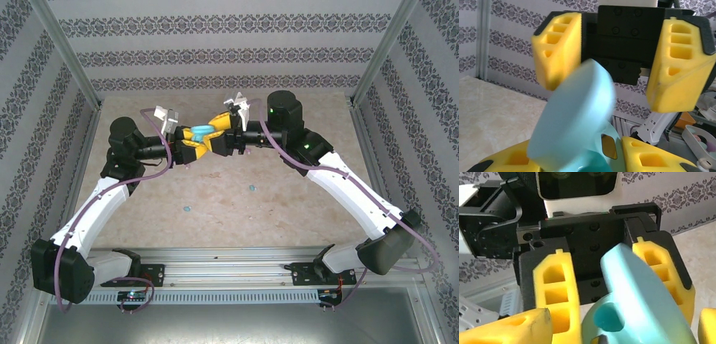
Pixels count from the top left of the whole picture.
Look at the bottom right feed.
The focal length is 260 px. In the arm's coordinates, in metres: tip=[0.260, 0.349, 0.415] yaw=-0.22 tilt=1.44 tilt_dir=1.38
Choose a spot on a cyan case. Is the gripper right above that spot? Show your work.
Cyan case: at (637, 327)
Where the gripper would land: (625, 321)
Offset right in the image ≈ 0.006 m
Offset up in the image ≈ -0.007 m
Image right, in the arm's axes = (cos(yaw), sin(yaw)) = (cos(-0.22), sin(-0.22)) = (0.976, -0.218)
Image up, in the arm's axes = (-sin(yaw), cos(yaw)) = (0.218, 0.976)
Move = offset right × image right + offset up × image up = 0.006 × (0.976, -0.218) + (-0.007) × (0.218, 0.976) = (0.004, -0.008) m
New position = tip + move = (0.260, 0.349) + (0.004, -0.008) = (0.264, 0.341) m
Distance to move = √(0.004² + (-0.008)²) = 0.009 m
Lined up (within 0.02 m)? 0.009 < 0.02, so yes
